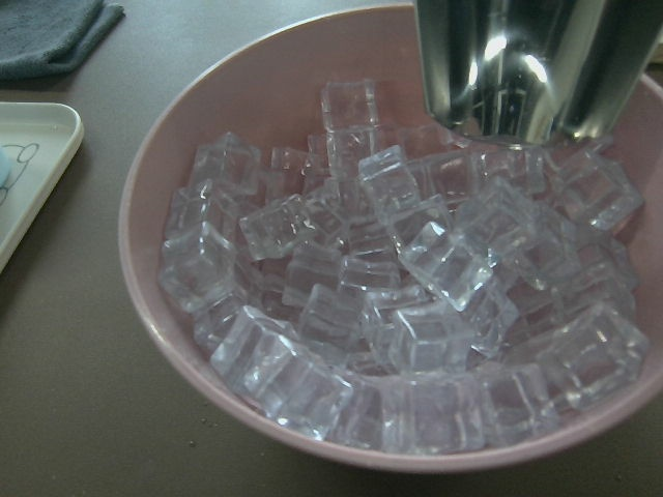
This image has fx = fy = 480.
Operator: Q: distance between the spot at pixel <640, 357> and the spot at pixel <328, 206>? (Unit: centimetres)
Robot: 13.4 centimetres.
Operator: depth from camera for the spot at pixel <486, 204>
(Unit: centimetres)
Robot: 18.8 centimetres.
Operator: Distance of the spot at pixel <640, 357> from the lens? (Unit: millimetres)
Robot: 142 millimetres.
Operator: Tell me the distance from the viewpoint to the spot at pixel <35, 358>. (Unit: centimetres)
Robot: 25.0 centimetres.
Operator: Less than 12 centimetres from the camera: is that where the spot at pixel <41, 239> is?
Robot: No.
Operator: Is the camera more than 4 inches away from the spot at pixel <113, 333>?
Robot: Yes.
